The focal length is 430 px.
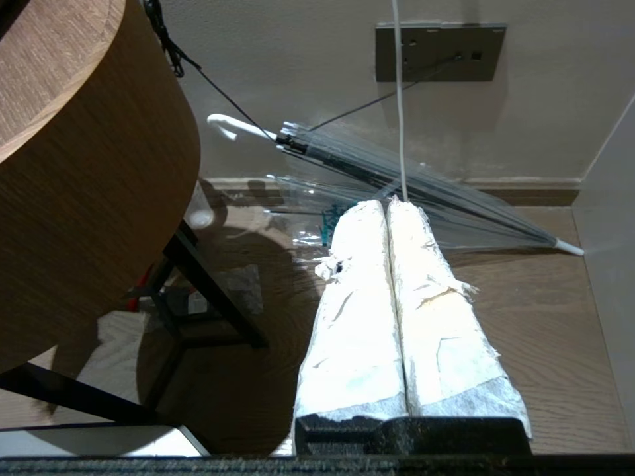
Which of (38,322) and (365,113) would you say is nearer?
(38,322)

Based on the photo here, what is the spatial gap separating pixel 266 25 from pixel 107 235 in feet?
1.320

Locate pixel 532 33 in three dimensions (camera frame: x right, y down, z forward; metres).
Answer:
(0.290, -0.276, 0.553)

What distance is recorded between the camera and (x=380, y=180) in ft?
2.379

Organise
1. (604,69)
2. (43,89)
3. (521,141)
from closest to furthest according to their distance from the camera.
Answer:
(43,89) → (604,69) → (521,141)

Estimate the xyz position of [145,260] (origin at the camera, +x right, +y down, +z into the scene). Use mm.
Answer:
(-141, 19, 363)

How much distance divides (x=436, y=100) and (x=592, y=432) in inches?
22.59

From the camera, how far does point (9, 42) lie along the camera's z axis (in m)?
0.313

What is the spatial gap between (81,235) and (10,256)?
0.135 feet

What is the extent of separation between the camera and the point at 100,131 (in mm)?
285

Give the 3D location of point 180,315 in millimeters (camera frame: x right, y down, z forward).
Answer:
(-256, 147, 825)

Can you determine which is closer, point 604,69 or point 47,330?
point 47,330

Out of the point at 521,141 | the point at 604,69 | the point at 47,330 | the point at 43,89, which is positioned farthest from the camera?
the point at 521,141

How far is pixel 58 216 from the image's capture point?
281 mm

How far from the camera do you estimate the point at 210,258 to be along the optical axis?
897 mm

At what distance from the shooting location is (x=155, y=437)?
0.482 meters

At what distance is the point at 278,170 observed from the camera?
2.608ft

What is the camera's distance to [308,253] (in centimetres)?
87.1

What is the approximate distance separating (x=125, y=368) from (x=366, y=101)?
25.15 inches

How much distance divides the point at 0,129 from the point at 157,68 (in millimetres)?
125

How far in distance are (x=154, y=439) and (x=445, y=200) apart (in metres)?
0.555

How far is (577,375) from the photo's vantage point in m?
0.668

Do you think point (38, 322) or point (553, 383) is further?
point (553, 383)
